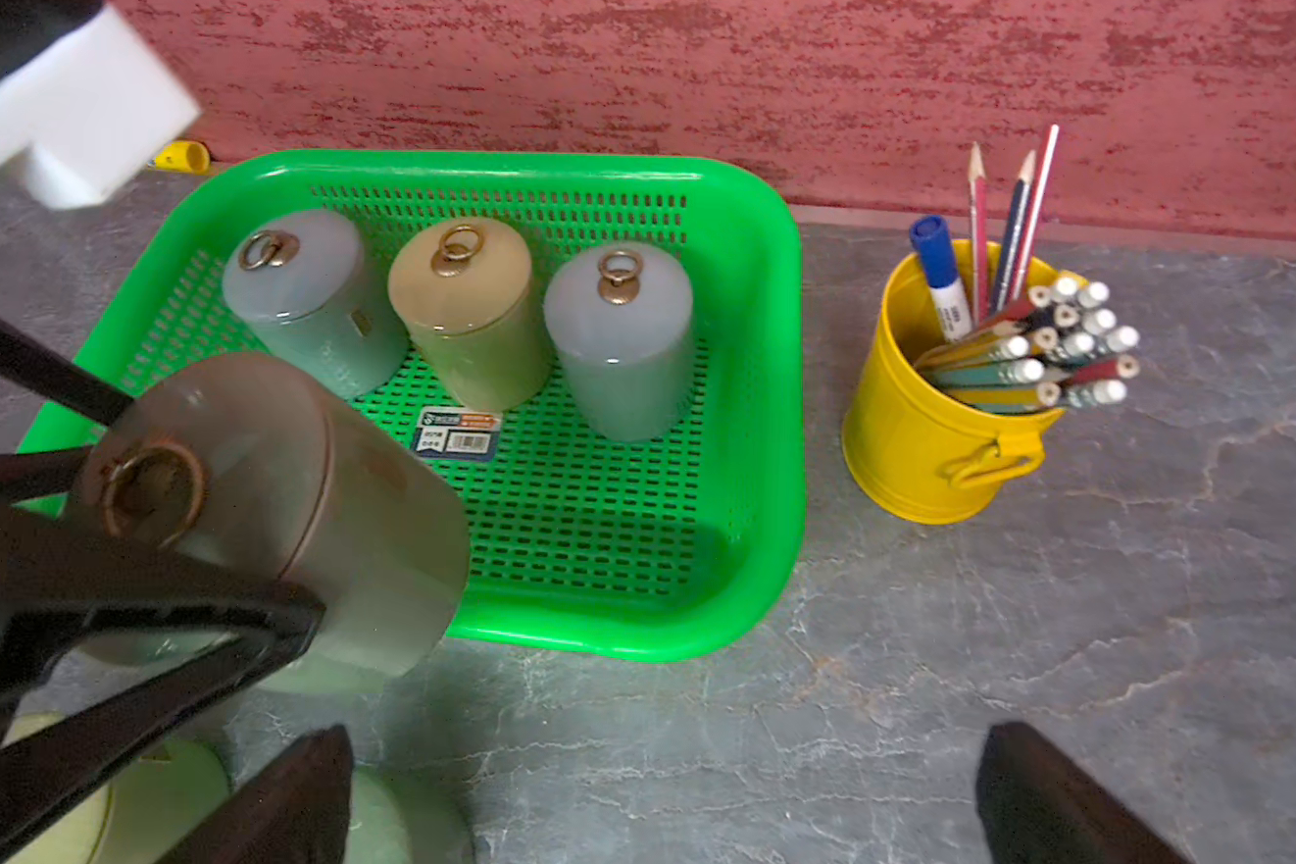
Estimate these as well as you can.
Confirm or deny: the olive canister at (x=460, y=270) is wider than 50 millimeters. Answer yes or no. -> yes
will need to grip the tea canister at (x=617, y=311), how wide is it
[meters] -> 0.072 meters
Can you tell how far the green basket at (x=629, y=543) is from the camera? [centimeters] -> 37.5 centimeters
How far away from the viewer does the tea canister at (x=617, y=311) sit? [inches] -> 13.4 inches
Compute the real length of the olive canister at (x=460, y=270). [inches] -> 4.3 inches
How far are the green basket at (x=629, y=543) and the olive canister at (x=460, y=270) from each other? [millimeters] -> 170 millimeters
